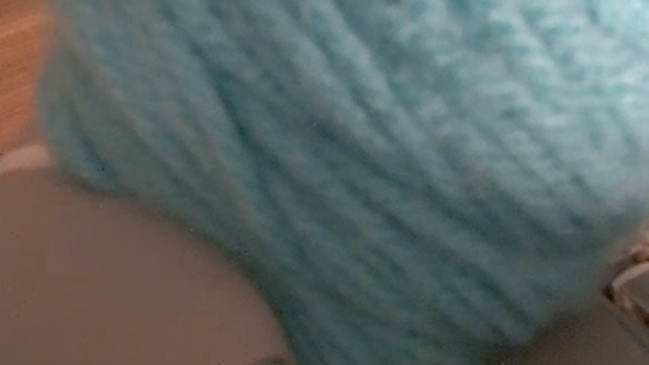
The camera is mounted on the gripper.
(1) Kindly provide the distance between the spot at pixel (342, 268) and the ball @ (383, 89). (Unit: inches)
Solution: 0.8
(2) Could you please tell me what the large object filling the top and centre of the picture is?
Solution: A bundle of blue yarn
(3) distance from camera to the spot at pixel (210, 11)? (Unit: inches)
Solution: 2.4
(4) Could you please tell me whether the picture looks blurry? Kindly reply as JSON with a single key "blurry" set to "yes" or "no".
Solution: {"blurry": "yes"}
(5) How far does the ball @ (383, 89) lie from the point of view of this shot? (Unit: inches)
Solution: 2.2
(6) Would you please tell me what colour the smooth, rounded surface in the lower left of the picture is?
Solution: The smooth, rounded surface in the lower left is greyish brown.
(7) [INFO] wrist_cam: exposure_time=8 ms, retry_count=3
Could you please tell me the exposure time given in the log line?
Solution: The exposure time in the log line is 8 ms.
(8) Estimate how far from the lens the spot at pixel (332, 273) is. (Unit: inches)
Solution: 2.4
